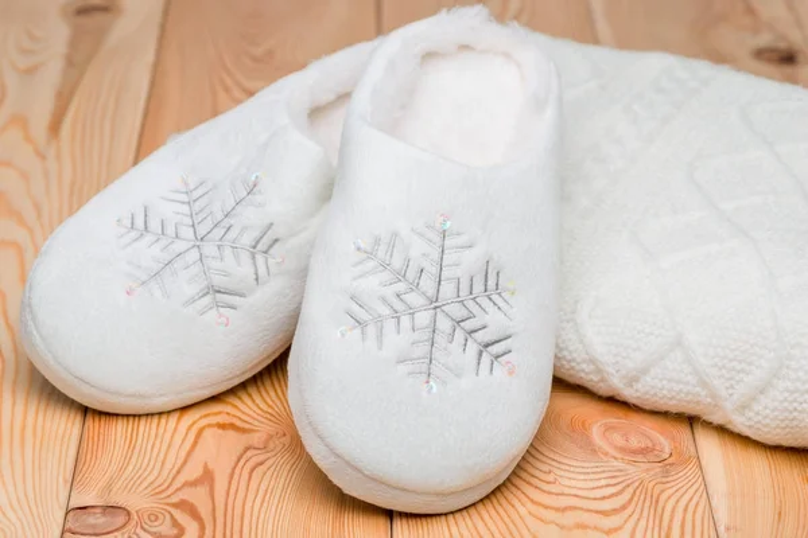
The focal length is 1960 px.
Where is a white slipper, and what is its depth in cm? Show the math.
Position in the image: (435, 271)
Opposite edges: (399, 509), (472, 12)
Apparent span = √((472 - 399)² + (509 - 12)²) = 502 px
Physical span ≈ 21.0 cm
Depth = focal length × physical span / apparent span = 1960 × 21.0 / 502 = 82.0 cm
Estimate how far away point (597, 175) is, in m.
0.942
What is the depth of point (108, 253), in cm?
86.3
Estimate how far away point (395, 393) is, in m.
0.802
